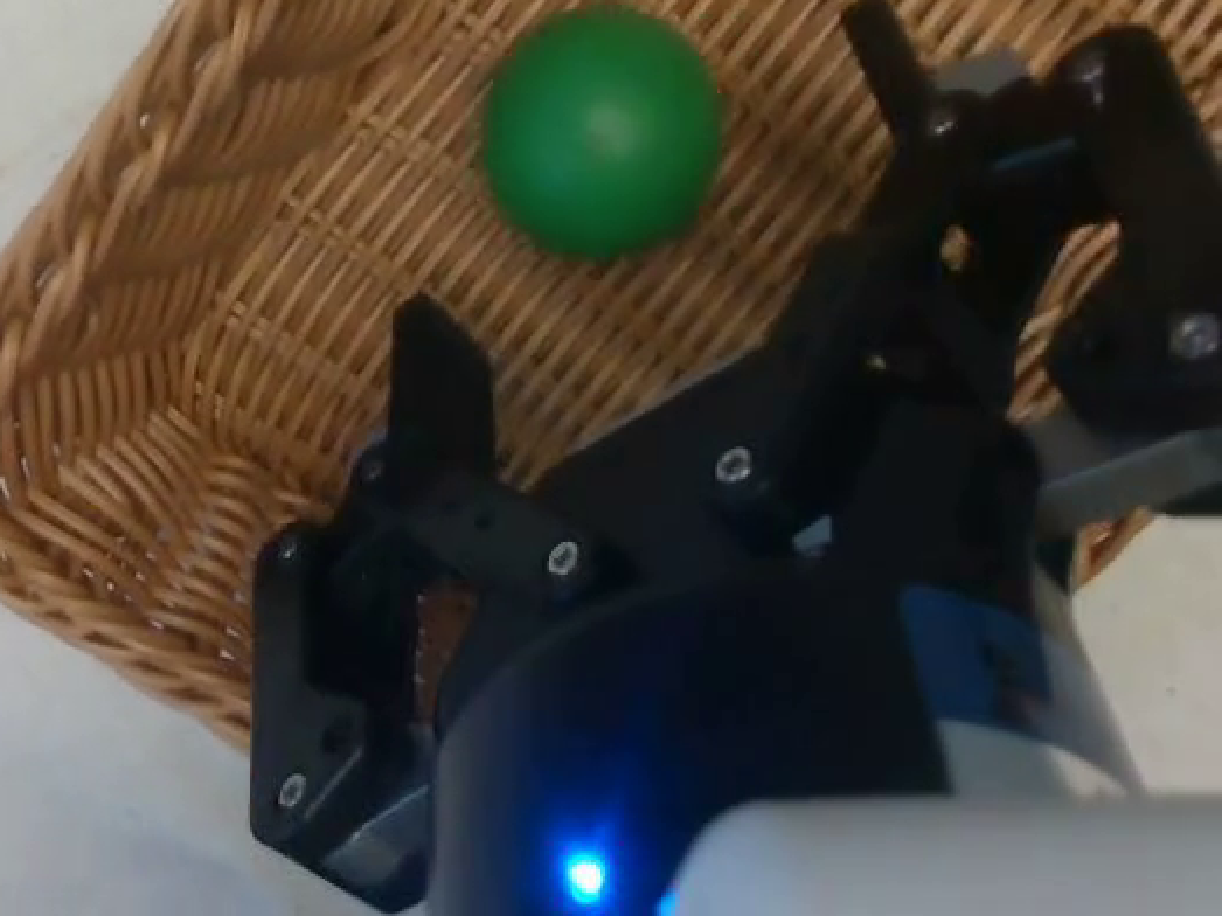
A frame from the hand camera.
Prompt: please estimate depth for the ball
Response: 25.1 centimeters

Prompt: Edge to edge, how wide is the ball?
Response: 4.5 centimeters

Prompt: Let me know the depth of the weave.
Response: 27.2 centimeters

Prompt: distance between the ball @ (601,127) and the weave @ (171,237)?
Response: 8.5 centimeters

